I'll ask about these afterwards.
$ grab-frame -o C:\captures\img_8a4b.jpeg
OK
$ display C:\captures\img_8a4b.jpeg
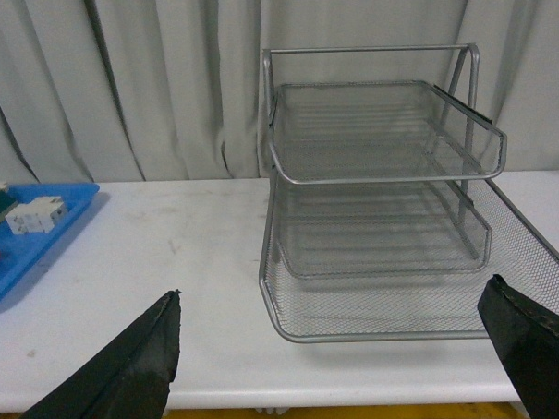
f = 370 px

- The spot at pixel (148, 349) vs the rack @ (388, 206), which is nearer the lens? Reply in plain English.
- The nearer to the camera, of the spot at pixel (148, 349) and the rack @ (388, 206), is the spot at pixel (148, 349).
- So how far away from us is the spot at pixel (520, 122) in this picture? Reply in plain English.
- The distance between the lens and the spot at pixel (520, 122) is 66.8 centimetres.
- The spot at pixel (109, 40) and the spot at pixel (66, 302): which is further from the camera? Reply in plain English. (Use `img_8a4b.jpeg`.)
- Of the spot at pixel (109, 40) and the spot at pixel (66, 302), the one farther from the camera is the spot at pixel (109, 40).
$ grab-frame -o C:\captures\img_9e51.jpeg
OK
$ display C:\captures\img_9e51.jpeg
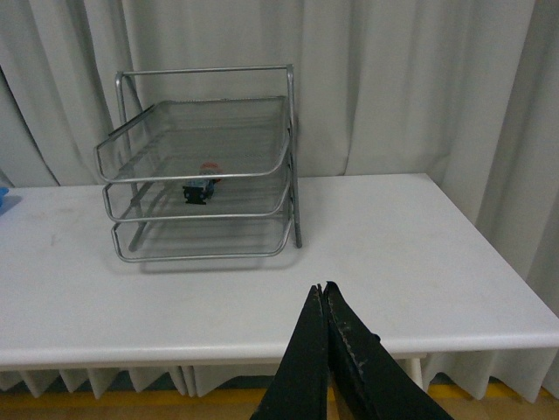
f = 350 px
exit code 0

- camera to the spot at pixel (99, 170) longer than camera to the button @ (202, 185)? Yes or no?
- No.
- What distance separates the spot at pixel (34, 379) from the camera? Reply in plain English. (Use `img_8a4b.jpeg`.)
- Relative to the camera, the spot at pixel (34, 379) sits at a depth of 38.3 centimetres.
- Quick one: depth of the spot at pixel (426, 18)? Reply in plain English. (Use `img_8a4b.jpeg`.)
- The distance from the camera to the spot at pixel (426, 18) is 60.2 centimetres.
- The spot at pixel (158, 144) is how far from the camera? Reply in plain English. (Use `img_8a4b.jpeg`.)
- Looking through the camera, the spot at pixel (158, 144) is about 69.2 centimetres away.
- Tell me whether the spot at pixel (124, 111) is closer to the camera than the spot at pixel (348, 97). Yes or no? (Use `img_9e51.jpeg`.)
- Yes.
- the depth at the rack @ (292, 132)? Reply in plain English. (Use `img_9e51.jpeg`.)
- Judging by eye, the rack @ (292, 132) is 49.2 centimetres from the camera.
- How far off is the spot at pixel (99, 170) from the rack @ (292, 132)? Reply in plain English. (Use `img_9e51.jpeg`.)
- As the crow flies, the rack @ (292, 132) to the spot at pixel (99, 170) is 26.3 centimetres.
